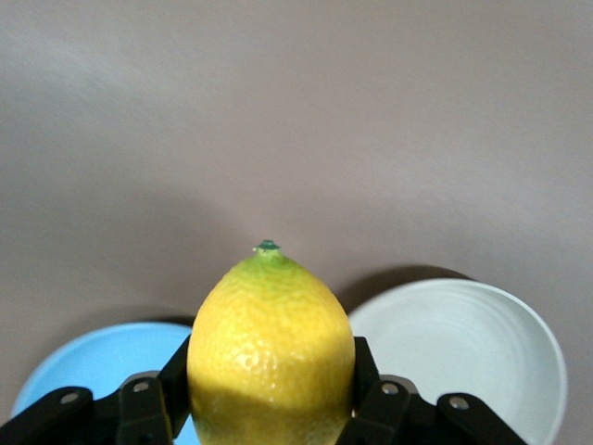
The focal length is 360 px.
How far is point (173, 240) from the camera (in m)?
0.25
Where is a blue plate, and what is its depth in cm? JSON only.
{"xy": [83, 370], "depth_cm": 25.6}
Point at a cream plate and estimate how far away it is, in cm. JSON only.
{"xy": [462, 349], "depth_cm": 27.1}
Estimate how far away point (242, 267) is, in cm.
13.5
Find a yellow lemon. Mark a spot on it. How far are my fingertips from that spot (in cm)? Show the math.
Where the fingertips would meet: pixel (276, 362), depth ≈ 16.4 cm
Yellow lemon: pixel (272, 342), depth ≈ 11.0 cm
Ahead = object depth − fingertip depth = 11.0 − 16.4 = -5.4 cm
Right of the fingertips ≈ 0.2 cm
Down from the fingertips ≈ -2.7 cm
Distance = √(ahead² + right² + down²) = √((-5.4)² + 0.2² + (-2.7)²) = 6.0 cm
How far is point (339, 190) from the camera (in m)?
0.25
